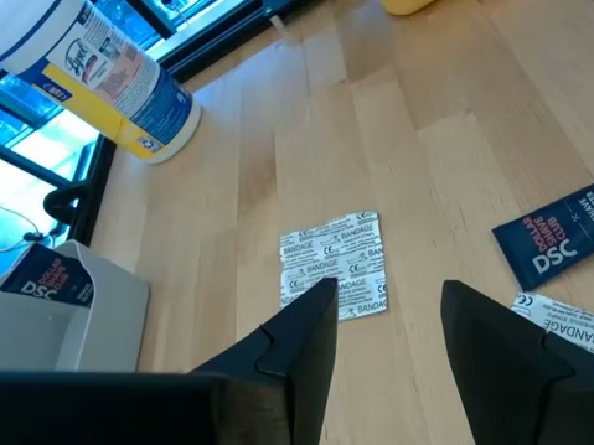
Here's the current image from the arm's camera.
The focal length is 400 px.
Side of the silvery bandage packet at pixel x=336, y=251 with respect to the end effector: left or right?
left
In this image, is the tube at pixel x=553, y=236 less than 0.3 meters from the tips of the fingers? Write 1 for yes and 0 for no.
1
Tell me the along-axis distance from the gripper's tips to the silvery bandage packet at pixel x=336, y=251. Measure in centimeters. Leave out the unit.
19.2
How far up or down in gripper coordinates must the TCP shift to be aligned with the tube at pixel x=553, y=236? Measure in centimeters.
down: 2.9
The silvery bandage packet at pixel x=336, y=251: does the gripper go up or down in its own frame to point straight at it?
down
